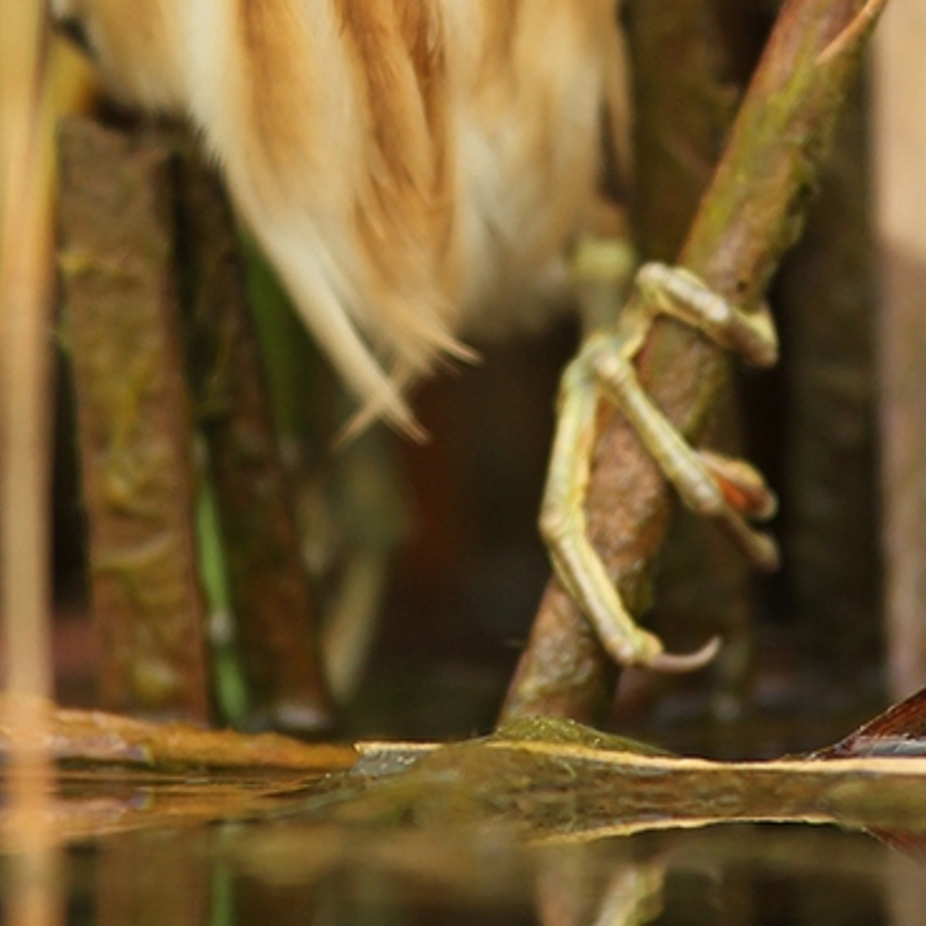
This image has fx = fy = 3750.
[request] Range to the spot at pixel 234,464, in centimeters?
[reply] I'd estimate 56.3 centimeters.
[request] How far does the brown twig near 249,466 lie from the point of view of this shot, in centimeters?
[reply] About 56.3 centimeters from the camera.
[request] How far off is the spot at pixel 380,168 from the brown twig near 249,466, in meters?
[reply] About 0.051 meters apart.
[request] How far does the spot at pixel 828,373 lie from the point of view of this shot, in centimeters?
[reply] Approximately 61.8 centimeters.
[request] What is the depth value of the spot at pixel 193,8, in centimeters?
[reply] Approximately 53.6 centimeters.
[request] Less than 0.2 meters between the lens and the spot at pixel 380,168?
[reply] No
